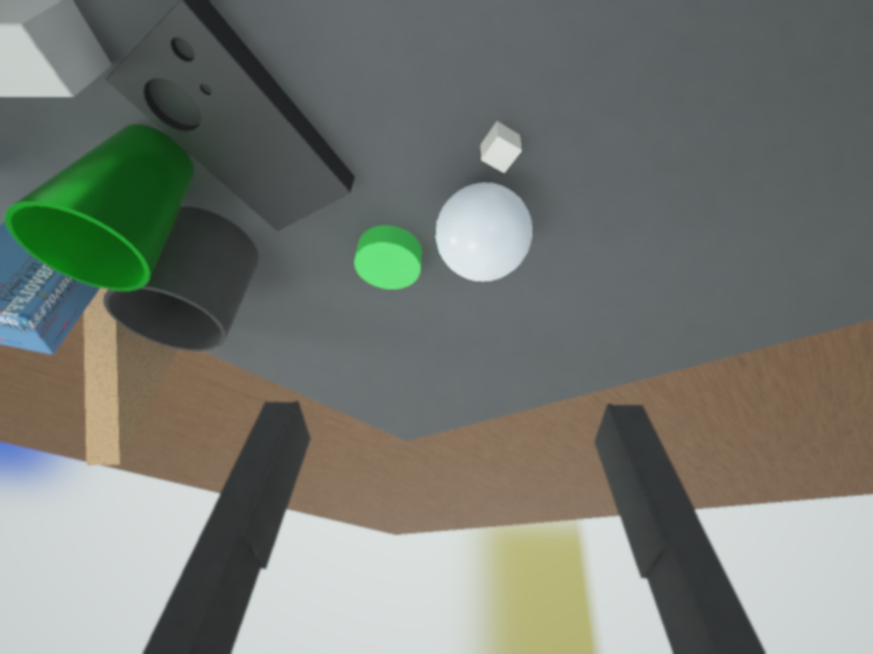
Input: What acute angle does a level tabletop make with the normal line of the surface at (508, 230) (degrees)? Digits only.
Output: 40
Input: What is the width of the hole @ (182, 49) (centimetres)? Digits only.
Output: 1.3
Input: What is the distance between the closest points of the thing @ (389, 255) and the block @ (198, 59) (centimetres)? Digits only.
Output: 4.7
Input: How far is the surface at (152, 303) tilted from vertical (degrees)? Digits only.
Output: 0
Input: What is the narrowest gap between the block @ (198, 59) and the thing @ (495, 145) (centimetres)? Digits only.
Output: 10.0
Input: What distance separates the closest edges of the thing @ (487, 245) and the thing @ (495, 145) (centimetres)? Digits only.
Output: 1.0
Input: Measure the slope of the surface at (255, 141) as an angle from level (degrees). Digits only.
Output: 0
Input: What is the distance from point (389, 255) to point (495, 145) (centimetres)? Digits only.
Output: 13.1
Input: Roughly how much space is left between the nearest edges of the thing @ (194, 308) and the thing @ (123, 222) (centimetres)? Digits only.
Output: 1.0
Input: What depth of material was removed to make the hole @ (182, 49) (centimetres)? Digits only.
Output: 0.6
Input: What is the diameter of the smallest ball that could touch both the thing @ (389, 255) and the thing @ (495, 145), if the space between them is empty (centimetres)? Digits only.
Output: 10.1
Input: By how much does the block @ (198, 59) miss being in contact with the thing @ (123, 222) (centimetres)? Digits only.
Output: 1.6
